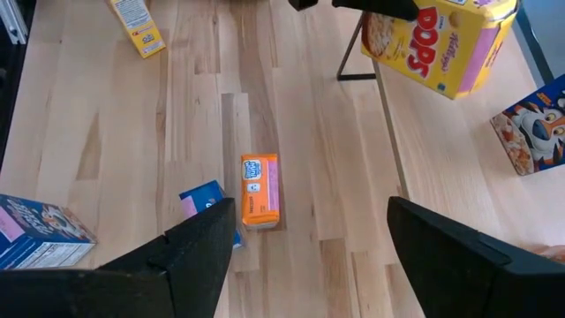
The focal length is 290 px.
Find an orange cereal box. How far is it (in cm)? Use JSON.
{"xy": [259, 164], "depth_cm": 31.4}
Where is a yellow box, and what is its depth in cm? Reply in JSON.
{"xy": [440, 48], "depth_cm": 23.9}
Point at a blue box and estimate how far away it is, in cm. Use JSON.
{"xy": [205, 195], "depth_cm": 30.1}
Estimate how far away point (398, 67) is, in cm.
28.4
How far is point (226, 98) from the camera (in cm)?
47.6
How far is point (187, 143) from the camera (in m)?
0.45
